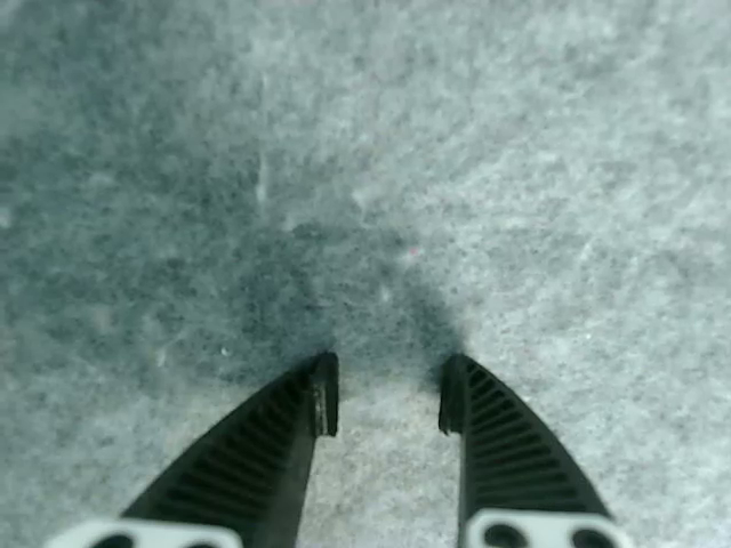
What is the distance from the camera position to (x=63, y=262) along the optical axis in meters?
0.12

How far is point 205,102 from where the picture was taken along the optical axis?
10.8cm

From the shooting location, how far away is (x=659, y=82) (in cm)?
10.6

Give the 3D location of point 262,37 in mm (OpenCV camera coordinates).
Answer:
(-23, -48, 105)

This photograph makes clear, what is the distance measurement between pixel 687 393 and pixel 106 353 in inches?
5.33

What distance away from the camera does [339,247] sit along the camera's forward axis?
11.4 cm

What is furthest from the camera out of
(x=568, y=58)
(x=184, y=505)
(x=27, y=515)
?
(x=27, y=515)

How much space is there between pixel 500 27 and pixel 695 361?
8.6 centimetres

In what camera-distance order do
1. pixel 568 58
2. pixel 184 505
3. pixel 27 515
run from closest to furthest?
pixel 184 505, pixel 568 58, pixel 27 515

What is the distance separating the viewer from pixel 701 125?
0.11 meters

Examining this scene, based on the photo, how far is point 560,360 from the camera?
0.392 feet

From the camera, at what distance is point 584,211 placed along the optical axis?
11.2 centimetres

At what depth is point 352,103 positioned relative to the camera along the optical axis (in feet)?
0.35

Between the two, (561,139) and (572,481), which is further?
(561,139)

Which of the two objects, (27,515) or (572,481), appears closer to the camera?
(572,481)

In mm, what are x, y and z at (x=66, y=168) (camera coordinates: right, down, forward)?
(-66, -23, 111)

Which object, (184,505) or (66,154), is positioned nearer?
(184,505)

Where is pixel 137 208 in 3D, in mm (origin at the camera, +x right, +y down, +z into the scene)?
(-52, -15, 113)

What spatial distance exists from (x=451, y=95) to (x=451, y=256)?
0.112ft

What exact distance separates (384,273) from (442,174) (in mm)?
25

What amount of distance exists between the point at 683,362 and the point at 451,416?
0.06 metres

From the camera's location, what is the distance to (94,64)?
0.349 ft

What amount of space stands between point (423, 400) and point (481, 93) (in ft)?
0.23
